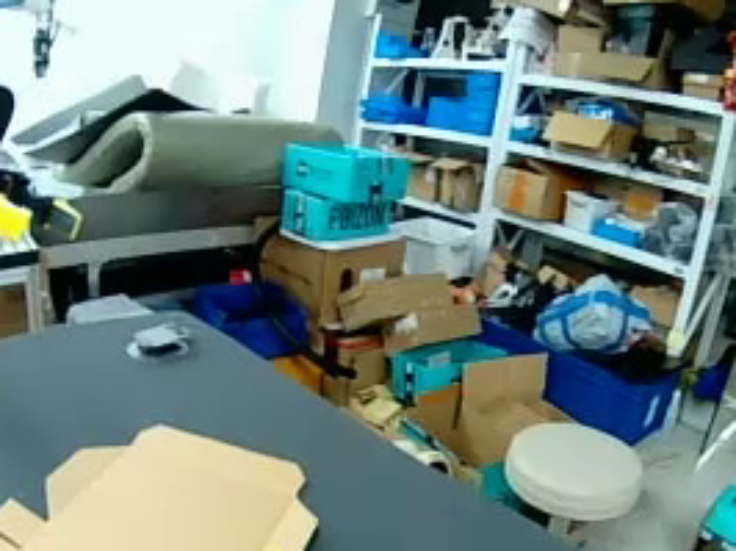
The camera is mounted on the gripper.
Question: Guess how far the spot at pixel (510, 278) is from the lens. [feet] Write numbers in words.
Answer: Nine feet.

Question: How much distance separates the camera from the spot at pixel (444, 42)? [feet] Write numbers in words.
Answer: Eleven feet.

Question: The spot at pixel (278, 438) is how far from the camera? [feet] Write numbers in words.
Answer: Two feet.

